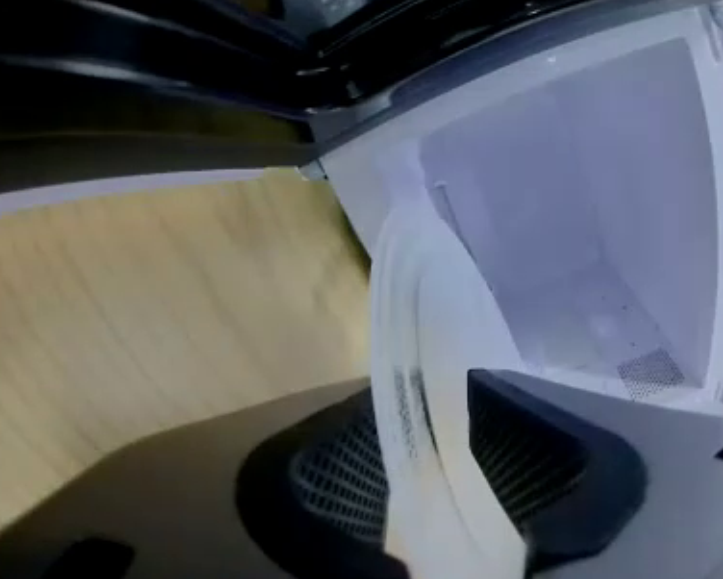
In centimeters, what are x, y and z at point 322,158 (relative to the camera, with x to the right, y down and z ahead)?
(-2.4, -7.1, 15.3)

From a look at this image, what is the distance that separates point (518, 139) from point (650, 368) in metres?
0.319

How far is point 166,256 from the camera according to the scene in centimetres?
9.6

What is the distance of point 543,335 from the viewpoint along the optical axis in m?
0.329

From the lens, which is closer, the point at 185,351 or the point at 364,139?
the point at 185,351

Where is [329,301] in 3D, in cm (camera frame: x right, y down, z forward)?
(-1.8, 0.7, 17.3)

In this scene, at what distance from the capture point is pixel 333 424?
77 millimetres

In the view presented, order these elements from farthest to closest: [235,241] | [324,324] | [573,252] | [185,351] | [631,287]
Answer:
[573,252]
[631,287]
[324,324]
[235,241]
[185,351]

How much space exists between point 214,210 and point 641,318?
40.4cm

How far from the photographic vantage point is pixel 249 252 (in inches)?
5.14

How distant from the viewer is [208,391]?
101 millimetres

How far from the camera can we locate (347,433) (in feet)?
0.255

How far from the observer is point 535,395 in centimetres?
7.4

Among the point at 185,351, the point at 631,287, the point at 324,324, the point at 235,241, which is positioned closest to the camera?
the point at 185,351

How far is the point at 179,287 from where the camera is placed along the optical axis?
0.099 metres

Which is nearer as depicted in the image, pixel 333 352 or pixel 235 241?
pixel 235 241

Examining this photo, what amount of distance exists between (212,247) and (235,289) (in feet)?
0.063

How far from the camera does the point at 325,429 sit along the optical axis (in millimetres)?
74

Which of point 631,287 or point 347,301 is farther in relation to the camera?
point 631,287

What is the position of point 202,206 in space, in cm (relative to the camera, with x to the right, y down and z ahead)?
(-6.5, -3.1, 11.2)

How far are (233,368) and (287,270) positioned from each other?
5.5 centimetres

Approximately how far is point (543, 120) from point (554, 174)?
3.02 inches
